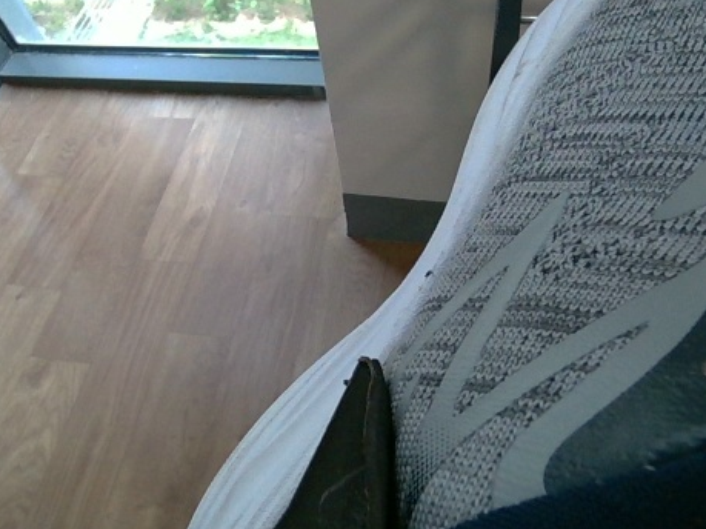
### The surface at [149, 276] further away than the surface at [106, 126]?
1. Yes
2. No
2.

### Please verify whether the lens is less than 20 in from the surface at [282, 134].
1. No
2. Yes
1.

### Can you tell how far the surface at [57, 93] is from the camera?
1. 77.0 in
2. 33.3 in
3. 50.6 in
3.

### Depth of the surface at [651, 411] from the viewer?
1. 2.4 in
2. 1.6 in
1.

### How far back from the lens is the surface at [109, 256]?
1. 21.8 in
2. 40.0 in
2.

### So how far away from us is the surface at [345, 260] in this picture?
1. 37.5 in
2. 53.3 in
1.

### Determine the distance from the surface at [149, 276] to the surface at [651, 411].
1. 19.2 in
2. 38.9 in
2.

